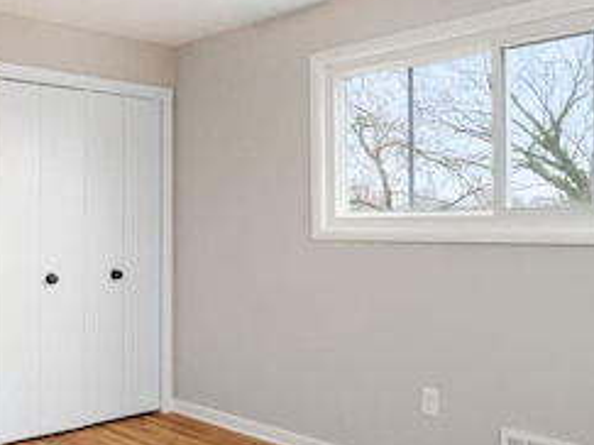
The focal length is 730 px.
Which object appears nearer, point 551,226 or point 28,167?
point 551,226

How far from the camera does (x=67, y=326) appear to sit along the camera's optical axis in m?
4.13

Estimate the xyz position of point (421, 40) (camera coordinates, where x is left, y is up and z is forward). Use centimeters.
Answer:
(-55, 86, 363)

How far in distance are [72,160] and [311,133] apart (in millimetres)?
1405

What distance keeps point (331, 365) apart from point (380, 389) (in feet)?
1.00

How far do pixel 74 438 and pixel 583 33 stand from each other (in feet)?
10.6

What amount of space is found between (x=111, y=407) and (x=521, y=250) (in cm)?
254

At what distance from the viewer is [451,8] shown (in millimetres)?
3535

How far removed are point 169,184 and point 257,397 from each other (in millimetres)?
1472

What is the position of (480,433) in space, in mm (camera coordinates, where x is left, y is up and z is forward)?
(-762, -927, 3421)

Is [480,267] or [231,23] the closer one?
[480,267]

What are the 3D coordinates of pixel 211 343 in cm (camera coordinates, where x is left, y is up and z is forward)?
(55, -76, 452)

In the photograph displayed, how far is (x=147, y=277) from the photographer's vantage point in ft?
15.1

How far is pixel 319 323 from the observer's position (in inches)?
157

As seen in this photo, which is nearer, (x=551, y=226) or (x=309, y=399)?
(x=551, y=226)

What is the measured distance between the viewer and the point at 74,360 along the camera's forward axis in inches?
164

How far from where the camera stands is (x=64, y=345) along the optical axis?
13.5 feet

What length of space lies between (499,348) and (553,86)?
1.13 m

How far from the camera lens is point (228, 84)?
14.5 feet

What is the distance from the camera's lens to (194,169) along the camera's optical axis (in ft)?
15.2

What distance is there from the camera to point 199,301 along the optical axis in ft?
15.1
